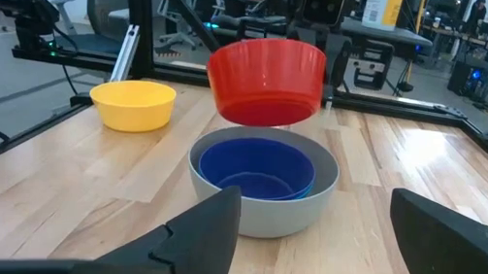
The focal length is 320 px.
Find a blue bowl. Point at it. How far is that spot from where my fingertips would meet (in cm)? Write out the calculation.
Where the fingertips would meet: pixel (322, 198), depth: about 10.9 cm
Blue bowl: pixel (256, 170), depth: about 38.3 cm
Forward = object depth - fingertip depth = 38.3 - 10.9 = 27.4 cm
Right of the fingertips: about -5.4 cm
Down from the fingertips: about 1.2 cm
Distance = sqrt(forward^2 + right^2 + down^2) = sqrt(27.4^2 + (-5.4)^2 + 1.2^2) = 28.0 cm
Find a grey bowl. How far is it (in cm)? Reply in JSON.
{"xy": [266, 210], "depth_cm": 27.8}
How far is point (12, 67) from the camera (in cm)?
284.6
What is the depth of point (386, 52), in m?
0.378
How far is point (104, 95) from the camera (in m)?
0.476
